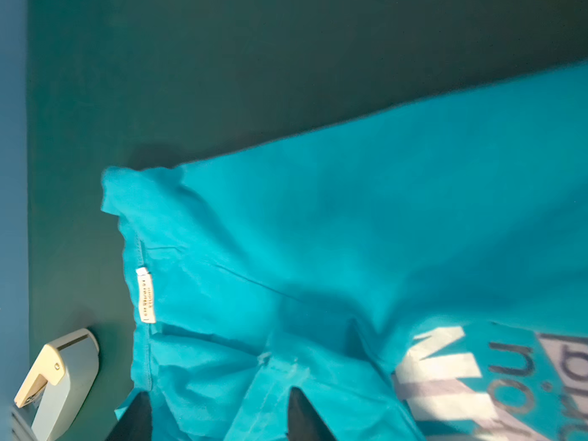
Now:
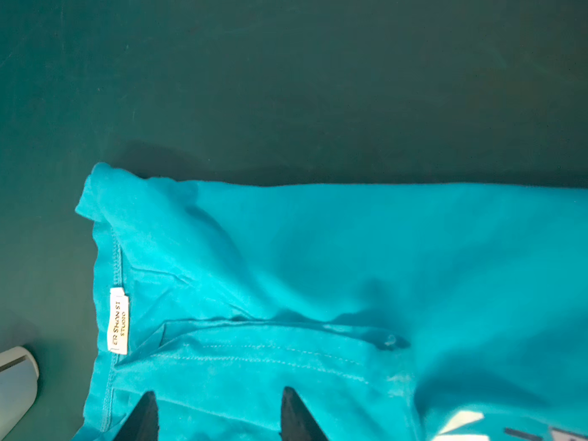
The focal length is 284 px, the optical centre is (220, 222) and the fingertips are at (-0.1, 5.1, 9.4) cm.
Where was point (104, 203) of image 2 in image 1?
[116, 198]
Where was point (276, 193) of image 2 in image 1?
[239, 158]
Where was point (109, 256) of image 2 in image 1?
[133, 243]
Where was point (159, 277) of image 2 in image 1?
[166, 251]
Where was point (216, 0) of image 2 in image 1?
[182, 4]
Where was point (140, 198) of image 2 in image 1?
[138, 187]
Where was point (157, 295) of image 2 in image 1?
[169, 268]
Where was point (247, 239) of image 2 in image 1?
[225, 201]
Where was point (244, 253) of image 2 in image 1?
[222, 216]
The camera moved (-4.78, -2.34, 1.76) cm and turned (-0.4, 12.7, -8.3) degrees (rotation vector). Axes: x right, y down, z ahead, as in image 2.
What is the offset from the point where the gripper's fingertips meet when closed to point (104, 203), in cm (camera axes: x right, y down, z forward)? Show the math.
Same point in image 1: (116, 198)
Lens distortion: small
Without the rotation = (116, 198) rotated by (0.4, -12.7, 8.3) degrees = (43, 172)
Shift in x = 43 − 104 = -61 px
Pixels from centre = 43 − 220 = -177 px
Depth = (focal length × move right − pixels from centre × move ahead) / shift = (284 × (-4.78) − (-177) × 1.76) / (-61) = (-1357.52 − (-311.52)) / (-61) = -1046 / (-61) = 17.1 cm
Right of the camera = (x − centre x) × depth / focal length = (104 − 220) × 17.1 / 284 = -7.0 cm
Down from the camera = (y − centre y) × depth / focal length = (203 − 222) × 17.1 / 284 = -1.1 cm
Offset = (right, down, depth) − fingertips = (-7.0, -1.1, 17.1) − (-0.1, 5.1, 9.4) = (-6.9, -6.2, 7.7) cm
Between the fingers? no
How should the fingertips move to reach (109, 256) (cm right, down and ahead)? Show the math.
Same point in image 1: (133, 243)
Lens distortion: small
Without the rotation = (133, 243) rotated by (0.4, -12.7, 8.3) degrees = (56, 224)
Shift in x = 56 − 109 = -53 px
Pixels from centre = 56 − 220 = -164 px
Depth = (focal length × move right − pixels from centre × move ahead) / shift = (284 × (-4.78) − (-164) × 1.76) / (-53) = (-1357.52 − (-288.64)) / (-53) = -1068.88 / (-53) = 20.2 cm
Right of the camera ≈ -7.8 cm
Down from the camera ≈ 2.3 cm
Offset = (right, down, depth) − fingertips = (-7.8, 2.3, 20.2) − (-0.1, 5.1, 9.4) = (-7.7, -2.8, 10.8) cm
Between the fingers? no
